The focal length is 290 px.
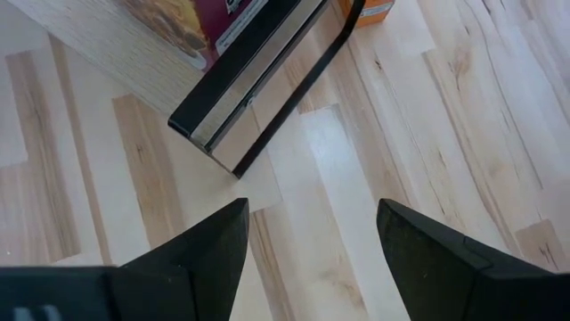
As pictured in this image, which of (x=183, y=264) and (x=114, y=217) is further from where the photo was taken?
(x=114, y=217)

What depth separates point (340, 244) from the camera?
0.289 meters

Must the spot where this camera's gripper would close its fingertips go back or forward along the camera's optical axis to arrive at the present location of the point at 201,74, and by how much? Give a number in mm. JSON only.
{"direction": "forward", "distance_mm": 40}

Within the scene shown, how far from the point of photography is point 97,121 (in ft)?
0.934

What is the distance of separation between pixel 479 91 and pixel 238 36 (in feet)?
1.028

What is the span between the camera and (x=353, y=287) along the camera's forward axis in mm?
283

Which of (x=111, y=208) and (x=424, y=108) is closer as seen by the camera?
(x=111, y=208)

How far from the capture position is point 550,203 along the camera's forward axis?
308mm

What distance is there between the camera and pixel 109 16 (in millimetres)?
155

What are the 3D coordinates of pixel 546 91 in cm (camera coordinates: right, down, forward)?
(29.6, -8.1, 32.8)

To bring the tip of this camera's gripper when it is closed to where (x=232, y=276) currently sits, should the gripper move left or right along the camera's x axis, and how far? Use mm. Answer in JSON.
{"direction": "left", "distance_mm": 27}

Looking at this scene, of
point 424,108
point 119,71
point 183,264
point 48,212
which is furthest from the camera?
point 424,108

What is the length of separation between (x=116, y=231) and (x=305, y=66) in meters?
0.252

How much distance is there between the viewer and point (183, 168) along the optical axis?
286 millimetres

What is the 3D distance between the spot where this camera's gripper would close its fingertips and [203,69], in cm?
8.9

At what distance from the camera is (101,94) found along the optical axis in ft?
0.947

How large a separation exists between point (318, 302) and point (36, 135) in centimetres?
31.7

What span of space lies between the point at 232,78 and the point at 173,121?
29 mm

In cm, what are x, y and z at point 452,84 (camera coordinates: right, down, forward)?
(18.5, -8.7, 32.4)

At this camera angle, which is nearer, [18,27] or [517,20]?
[18,27]

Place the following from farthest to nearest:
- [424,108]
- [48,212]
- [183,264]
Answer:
[424,108], [48,212], [183,264]

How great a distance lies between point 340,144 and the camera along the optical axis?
305 mm

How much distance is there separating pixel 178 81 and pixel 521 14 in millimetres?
409

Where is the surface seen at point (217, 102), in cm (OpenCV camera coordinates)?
(-2.8, -2.4, 11.4)

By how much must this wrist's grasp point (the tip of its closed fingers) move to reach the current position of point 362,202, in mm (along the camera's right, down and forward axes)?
(65, 23, 188)

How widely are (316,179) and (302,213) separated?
0.122 feet

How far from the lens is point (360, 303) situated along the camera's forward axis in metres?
0.281
